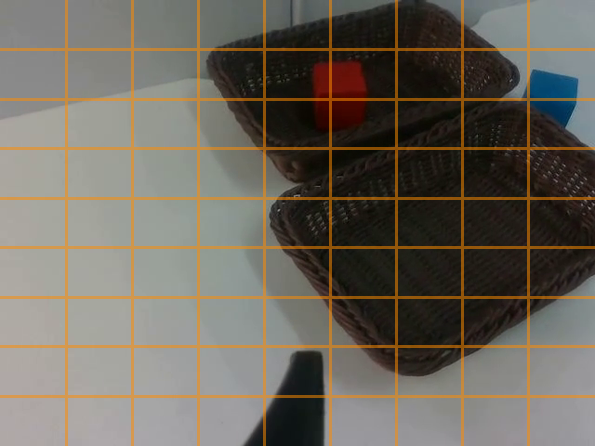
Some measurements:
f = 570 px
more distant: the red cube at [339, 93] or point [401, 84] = Point [401, 84]
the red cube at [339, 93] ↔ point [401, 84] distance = 129 millimeters
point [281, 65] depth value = 642 millimeters
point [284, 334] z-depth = 466 millimeters
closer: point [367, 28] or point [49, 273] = Point [49, 273]
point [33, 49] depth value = 598 millimeters
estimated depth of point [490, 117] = 552 millimeters
